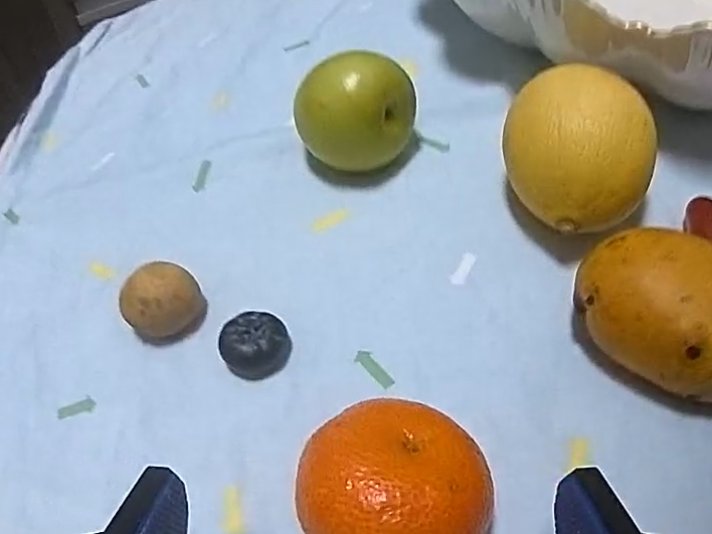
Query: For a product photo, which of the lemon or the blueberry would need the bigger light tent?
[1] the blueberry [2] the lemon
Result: [2]
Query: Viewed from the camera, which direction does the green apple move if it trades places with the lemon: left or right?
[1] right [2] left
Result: [1]
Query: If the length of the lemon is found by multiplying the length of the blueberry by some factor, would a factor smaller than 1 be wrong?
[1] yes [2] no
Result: [1]
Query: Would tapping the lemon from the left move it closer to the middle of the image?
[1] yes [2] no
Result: [2]
